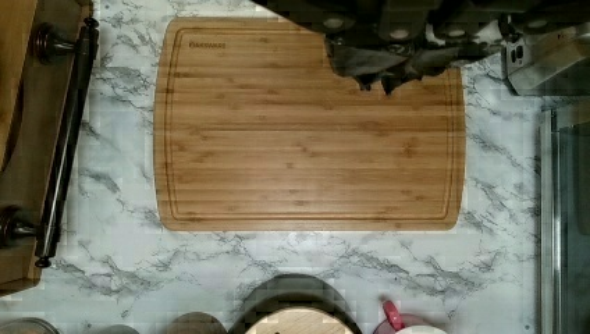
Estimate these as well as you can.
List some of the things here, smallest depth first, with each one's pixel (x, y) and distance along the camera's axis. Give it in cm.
wooden tray: [32, 102], 49.3 cm
silver metal appliance: [565, 132], 54.9 cm
wooden cutting board: [255, 128], 58.1 cm

